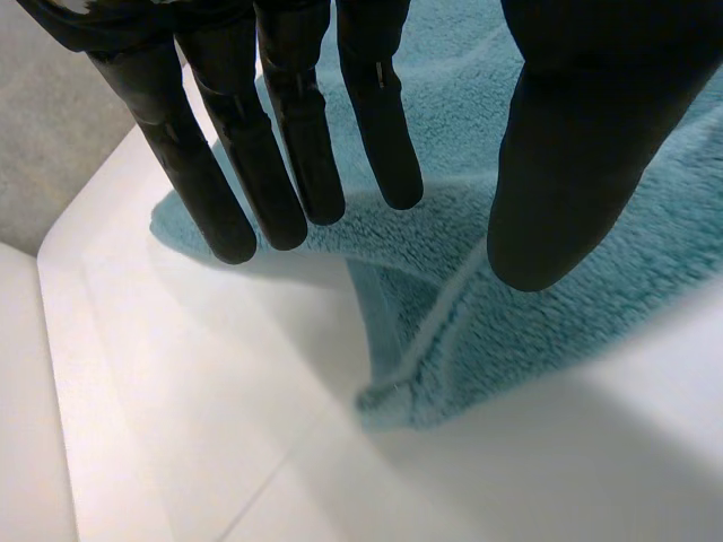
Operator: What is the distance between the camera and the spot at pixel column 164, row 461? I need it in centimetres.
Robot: About 25.9 centimetres.
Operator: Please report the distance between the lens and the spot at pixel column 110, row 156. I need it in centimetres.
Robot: About 58.3 centimetres.
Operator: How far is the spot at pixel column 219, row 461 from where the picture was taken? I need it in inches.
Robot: About 9.2 inches.
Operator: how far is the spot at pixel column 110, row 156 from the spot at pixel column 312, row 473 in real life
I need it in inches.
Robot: About 21.8 inches.
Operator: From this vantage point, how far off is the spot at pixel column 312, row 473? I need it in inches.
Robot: About 7.8 inches.
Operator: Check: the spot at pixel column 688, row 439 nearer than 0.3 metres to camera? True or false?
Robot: True.
